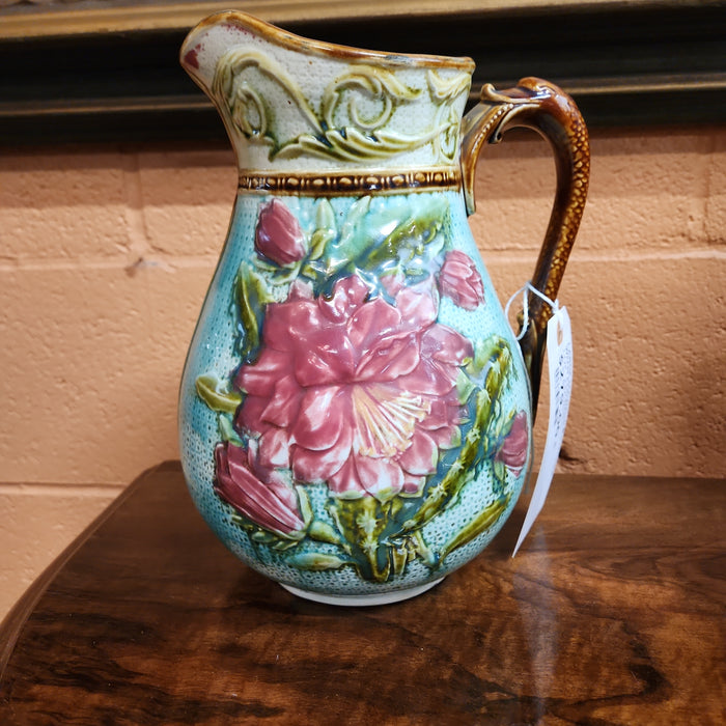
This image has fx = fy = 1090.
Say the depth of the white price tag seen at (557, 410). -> 47.3 cm
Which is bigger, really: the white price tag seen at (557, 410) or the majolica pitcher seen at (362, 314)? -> the majolica pitcher
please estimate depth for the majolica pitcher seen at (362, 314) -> 40.5 cm
